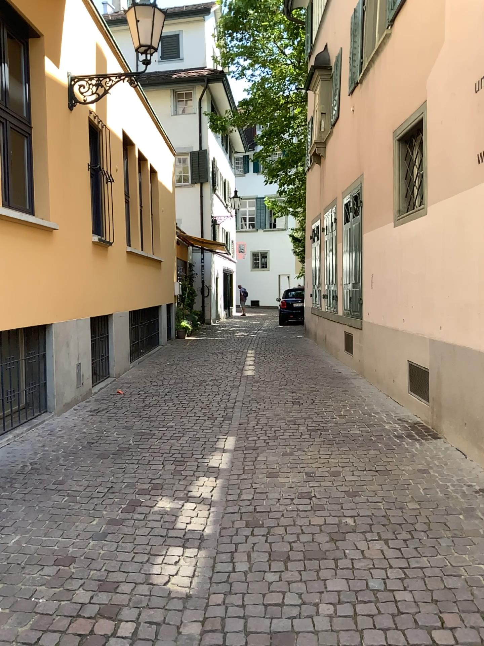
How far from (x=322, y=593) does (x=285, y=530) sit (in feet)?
2.24

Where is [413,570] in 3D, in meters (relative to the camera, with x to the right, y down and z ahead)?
(0.87, 1.27, 2.74)

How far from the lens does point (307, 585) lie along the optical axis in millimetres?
2648

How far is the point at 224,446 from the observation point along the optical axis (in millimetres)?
4879

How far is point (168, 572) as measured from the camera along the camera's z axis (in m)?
2.79

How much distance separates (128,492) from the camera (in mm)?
3828

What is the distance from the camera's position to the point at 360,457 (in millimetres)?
4453

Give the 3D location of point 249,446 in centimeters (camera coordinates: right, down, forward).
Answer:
(6, 113, 486)

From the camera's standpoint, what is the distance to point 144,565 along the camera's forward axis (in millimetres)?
2854

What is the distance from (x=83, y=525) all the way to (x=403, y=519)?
6.44 ft

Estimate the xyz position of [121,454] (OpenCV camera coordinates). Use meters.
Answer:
(-1.05, 1.14, 4.61)

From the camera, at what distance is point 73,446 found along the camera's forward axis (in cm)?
474

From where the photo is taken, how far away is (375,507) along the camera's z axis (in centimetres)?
349

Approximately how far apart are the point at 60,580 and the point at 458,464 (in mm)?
3039

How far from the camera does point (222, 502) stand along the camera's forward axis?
3.69 m
